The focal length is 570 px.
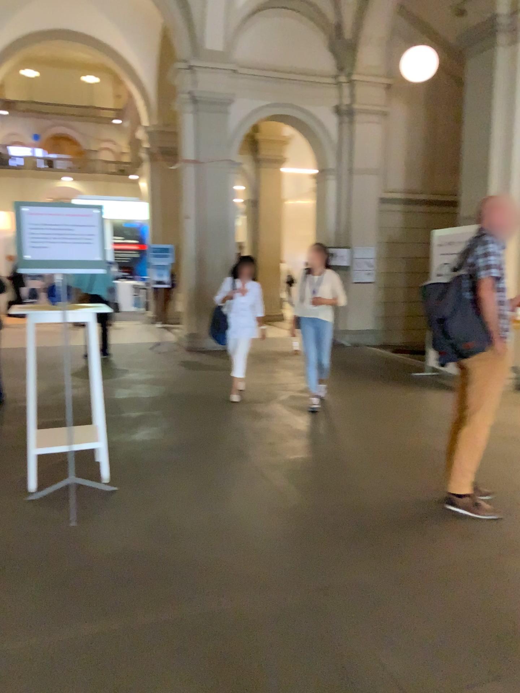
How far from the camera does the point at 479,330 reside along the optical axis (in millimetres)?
3217

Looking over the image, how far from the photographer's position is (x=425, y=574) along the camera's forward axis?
2.74 metres

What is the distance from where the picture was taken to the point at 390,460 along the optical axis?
4285 mm

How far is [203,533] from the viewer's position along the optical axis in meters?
3.13

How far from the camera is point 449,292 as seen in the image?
10.5 ft

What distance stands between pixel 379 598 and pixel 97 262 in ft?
7.72

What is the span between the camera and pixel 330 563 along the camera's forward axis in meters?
2.83

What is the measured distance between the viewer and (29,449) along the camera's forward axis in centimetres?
362

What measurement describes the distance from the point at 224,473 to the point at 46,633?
1853 millimetres

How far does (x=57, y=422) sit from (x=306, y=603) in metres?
2.75

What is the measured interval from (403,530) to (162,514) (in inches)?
54.5

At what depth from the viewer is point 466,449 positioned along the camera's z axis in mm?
3438

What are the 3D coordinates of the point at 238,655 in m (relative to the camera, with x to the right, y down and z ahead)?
(-0.09, 1.18, 2.17)

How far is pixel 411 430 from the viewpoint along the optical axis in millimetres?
4992

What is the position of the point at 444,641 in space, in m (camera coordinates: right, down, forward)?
(0.72, 1.16, 2.25)

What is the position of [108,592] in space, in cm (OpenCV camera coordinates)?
(-68, 111, 256)

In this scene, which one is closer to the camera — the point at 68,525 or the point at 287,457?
the point at 68,525

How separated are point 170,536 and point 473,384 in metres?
1.93

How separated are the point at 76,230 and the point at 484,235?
2.39 m
